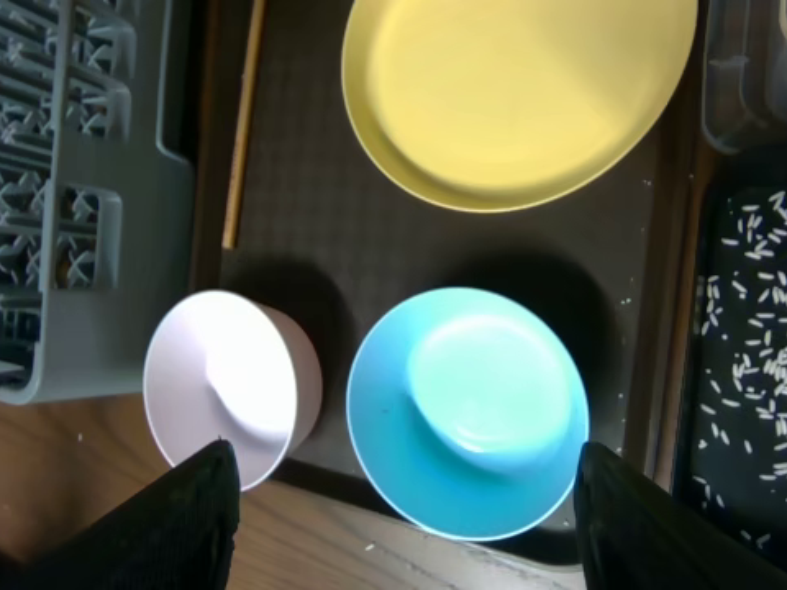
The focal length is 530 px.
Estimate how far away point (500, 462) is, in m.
0.283
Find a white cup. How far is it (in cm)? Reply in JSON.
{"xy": [232, 376], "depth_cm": 36.4}
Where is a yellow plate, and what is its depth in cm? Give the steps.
Pixel: (509, 90)
Endpoints: (346, 105), (664, 105)
Apparent size = 664 - 346 = 318 px
Physical size ≈ 17.1 cm
Depth = focal length * physical size / apparent size = 530 * 17.1 / 318 = 28.5 cm
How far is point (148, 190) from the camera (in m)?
0.358
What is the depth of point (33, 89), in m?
0.423
